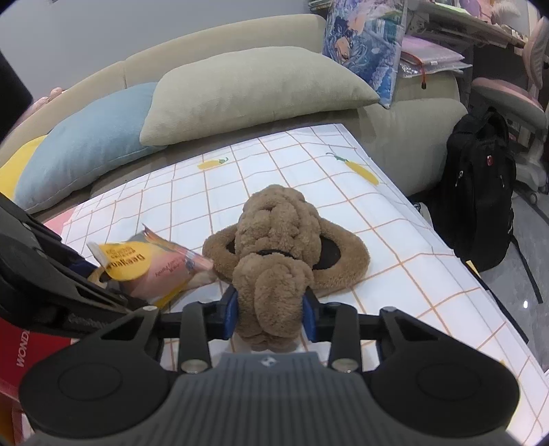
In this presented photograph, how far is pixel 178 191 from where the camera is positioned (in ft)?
1.099

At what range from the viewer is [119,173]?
17.82 inches

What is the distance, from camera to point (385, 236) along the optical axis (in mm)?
219

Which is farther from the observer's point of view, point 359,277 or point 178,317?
point 359,277

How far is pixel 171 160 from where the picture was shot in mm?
446

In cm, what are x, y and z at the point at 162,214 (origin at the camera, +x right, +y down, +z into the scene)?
(-13.5, -2.0, 30.3)

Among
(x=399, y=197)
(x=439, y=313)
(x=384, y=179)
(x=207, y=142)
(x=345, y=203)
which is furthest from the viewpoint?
(x=207, y=142)

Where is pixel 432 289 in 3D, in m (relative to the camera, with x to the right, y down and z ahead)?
(0.129, 0.046, 0.171)

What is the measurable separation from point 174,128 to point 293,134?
0.202 metres

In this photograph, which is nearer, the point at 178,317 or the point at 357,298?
the point at 178,317

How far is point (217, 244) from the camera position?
226 millimetres

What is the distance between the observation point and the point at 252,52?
1.829ft

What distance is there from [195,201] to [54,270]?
9.19 inches

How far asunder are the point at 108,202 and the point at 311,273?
364 mm

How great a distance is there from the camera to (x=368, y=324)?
84mm

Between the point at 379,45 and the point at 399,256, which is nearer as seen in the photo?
the point at 399,256

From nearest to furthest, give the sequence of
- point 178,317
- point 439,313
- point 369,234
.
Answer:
point 178,317
point 439,313
point 369,234

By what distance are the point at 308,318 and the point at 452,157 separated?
2.062ft

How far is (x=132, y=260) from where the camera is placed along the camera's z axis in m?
0.171

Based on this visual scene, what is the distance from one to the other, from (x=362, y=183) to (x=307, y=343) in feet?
0.666

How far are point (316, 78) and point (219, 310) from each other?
448 mm

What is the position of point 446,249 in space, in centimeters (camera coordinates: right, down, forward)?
(18.8, 1.9, 22.7)

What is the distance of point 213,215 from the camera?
286mm
